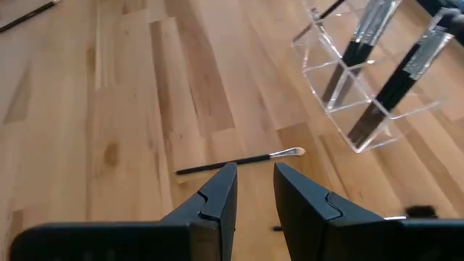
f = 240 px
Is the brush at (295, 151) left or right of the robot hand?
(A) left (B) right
(B)

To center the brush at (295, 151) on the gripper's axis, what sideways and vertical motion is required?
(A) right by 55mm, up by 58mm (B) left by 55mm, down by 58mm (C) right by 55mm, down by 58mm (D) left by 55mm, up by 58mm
(C)

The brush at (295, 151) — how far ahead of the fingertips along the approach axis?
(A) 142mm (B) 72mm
(A)

